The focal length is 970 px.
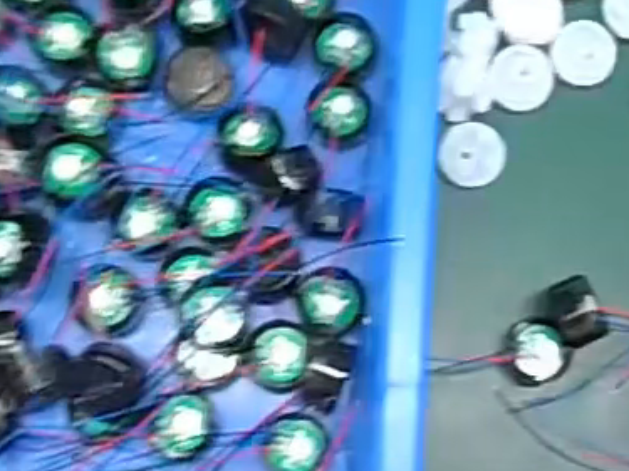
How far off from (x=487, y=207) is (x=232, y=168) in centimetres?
8.5

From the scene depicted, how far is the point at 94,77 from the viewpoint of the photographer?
307 mm

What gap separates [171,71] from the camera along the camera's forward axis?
0.307 m

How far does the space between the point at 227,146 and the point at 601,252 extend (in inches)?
5.03

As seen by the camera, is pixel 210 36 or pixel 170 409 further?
pixel 210 36

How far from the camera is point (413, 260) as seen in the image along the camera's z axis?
248 mm

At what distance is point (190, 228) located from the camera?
0.299 metres

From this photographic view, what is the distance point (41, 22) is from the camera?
31.8 centimetres

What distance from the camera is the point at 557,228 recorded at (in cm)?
32.0

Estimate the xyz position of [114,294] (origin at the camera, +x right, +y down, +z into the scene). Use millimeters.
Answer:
(-59, 18, 294)

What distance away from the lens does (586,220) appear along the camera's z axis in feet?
1.052

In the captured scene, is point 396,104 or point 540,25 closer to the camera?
point 396,104

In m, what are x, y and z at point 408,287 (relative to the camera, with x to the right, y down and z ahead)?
(0.024, 0.013, 0.247)

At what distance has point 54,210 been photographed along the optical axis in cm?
30.2

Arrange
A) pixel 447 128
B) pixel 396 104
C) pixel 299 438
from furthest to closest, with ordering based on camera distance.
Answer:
pixel 447 128, pixel 299 438, pixel 396 104

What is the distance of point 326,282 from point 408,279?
50 mm

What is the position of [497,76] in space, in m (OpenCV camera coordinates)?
(0.059, -0.052, 0.315)

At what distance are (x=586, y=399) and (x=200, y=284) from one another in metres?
0.126

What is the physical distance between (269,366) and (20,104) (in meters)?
0.107

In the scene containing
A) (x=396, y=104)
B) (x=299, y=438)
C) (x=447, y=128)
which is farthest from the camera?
(x=447, y=128)

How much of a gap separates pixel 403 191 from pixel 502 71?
86 mm

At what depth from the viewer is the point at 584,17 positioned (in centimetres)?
32.4
